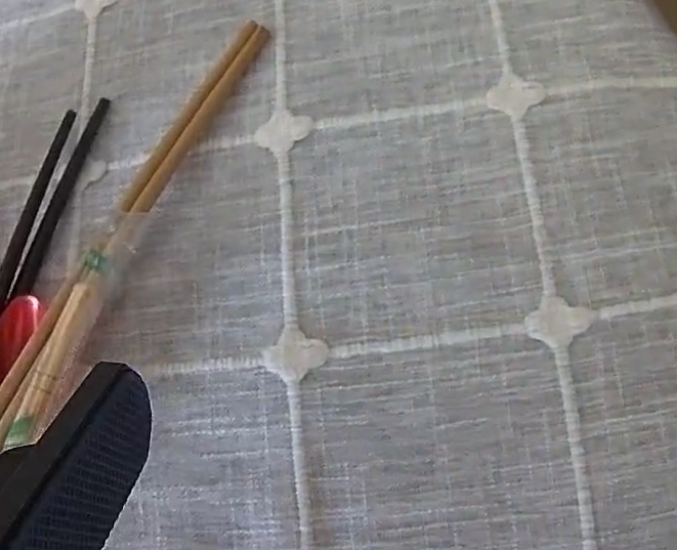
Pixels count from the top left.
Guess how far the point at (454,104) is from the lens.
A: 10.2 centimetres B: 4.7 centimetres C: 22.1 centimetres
C
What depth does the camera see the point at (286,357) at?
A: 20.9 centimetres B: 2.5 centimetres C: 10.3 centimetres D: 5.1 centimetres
A
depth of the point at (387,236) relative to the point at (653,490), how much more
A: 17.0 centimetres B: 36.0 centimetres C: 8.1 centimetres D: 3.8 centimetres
D
